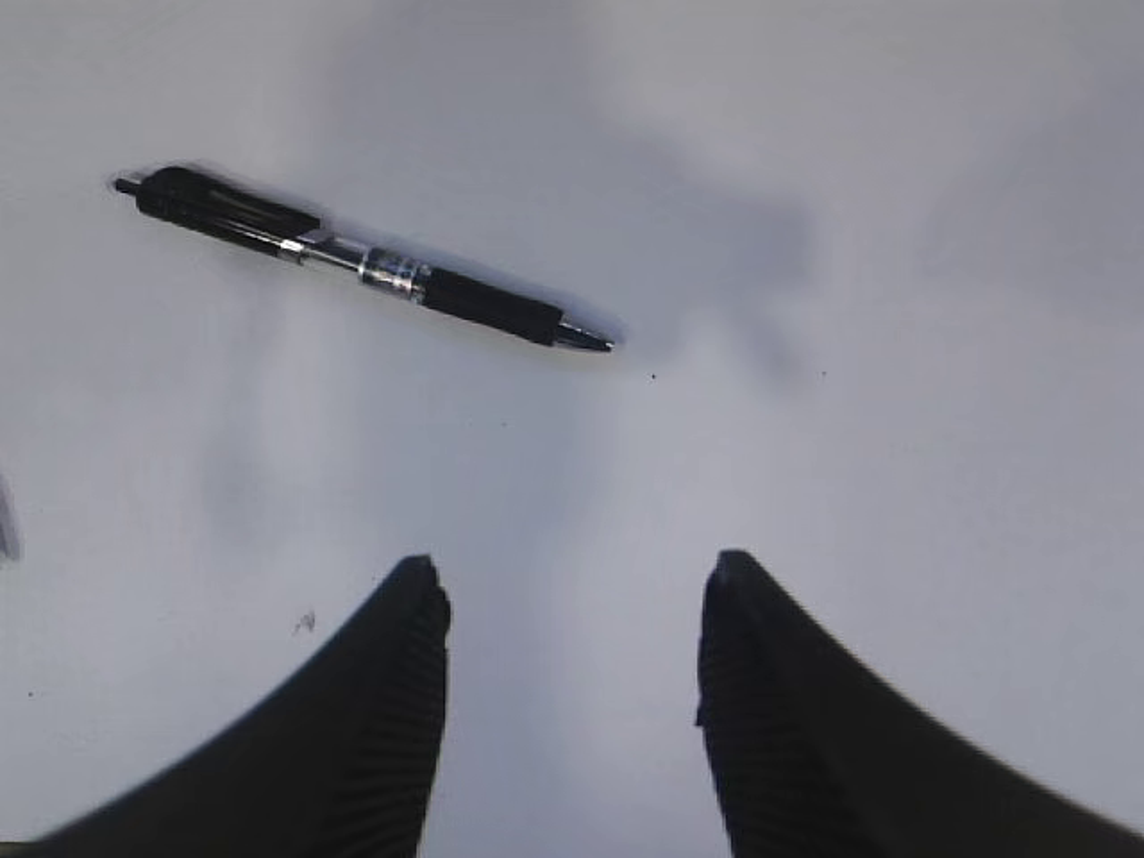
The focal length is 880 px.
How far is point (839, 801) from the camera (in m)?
0.066
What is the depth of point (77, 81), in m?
0.253
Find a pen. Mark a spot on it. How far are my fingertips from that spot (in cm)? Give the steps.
Where the fingertips would meet: pixel (567, 579), depth ≈ 12.1 cm
Pen: pixel (188, 197), depth ≈ 24.7 cm
Ahead = object depth - fingertip depth = 24.7 - 12.1 = 12.6 cm
Right of the fingertips ≈ -10.7 cm
Down from the fingertips ≈ -8.1 cm
Straight-line distance = √(ahead² + right² + down²) = √(12.6² + (-10.7)² + (-8.1)²) = 18.4 cm
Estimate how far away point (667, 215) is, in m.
0.244
